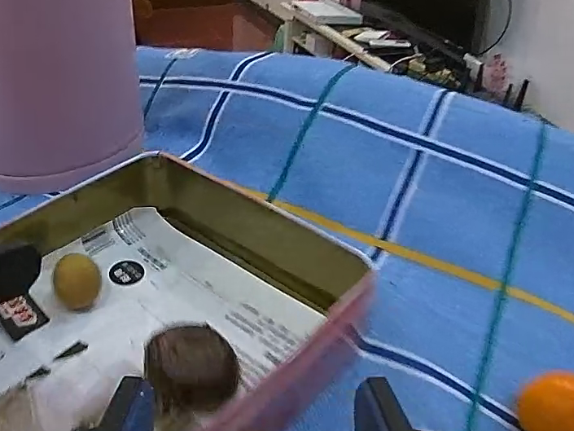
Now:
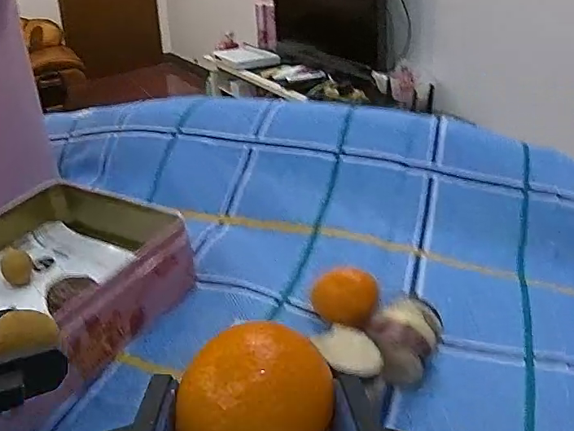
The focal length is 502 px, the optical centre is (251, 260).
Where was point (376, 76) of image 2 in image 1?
[469, 59]
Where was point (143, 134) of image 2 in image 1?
[268, 98]
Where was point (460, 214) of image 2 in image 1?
out of view
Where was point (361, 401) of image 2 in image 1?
on the gripper
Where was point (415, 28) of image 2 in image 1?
[516, 16]
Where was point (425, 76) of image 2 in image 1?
[519, 69]
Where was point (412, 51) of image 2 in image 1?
[508, 40]
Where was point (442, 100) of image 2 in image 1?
[535, 99]
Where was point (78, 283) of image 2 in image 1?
[194, 336]
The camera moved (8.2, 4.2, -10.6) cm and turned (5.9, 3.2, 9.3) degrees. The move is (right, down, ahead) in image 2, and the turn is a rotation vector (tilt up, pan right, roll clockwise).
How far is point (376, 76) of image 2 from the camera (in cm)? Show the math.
Match in image 1: (469, 59)
Lens distortion: too large to triangulate
Estimated depth ≈ 162.1 cm
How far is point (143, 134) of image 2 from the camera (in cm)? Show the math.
Match in image 1: (268, 98)
Lens distortion: too large to triangulate
Estimated depth ≈ 47.1 cm
